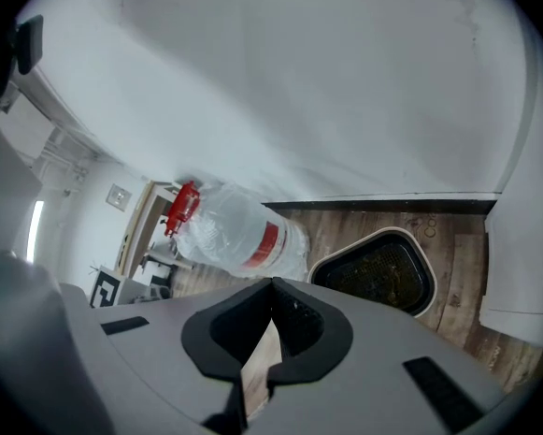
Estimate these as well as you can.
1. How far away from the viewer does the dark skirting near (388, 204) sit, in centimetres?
35
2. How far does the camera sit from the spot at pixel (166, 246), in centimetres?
286
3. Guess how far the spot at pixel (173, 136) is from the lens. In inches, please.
19
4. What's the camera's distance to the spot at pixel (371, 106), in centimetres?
16
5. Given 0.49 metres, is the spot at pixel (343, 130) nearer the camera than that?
yes
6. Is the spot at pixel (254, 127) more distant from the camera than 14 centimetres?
yes
